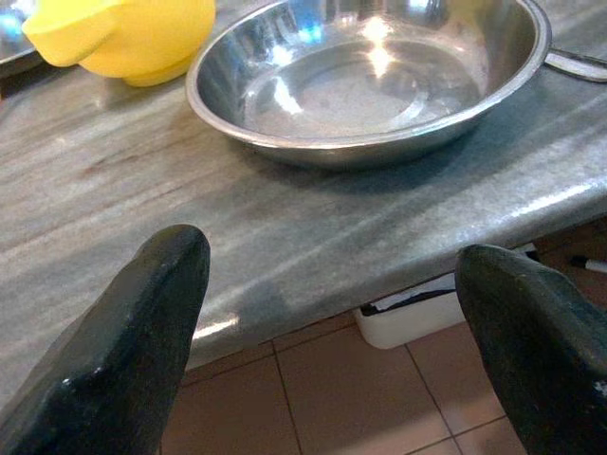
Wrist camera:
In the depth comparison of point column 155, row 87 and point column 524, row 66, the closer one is point column 524, row 66.
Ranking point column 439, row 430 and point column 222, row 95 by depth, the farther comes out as point column 439, row 430.
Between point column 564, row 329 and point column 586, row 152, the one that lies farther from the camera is point column 586, row 152.
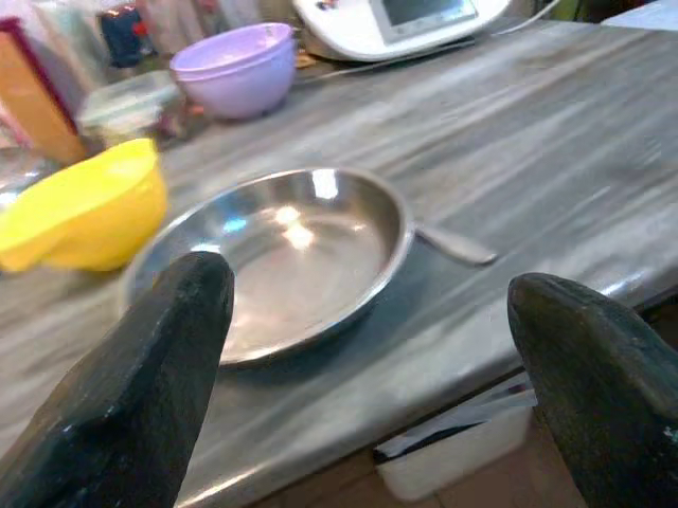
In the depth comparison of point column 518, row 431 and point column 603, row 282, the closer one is point column 603, row 282.
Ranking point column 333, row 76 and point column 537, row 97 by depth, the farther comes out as point column 333, row 76.
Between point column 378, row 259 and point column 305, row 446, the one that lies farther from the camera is point column 378, row 259.
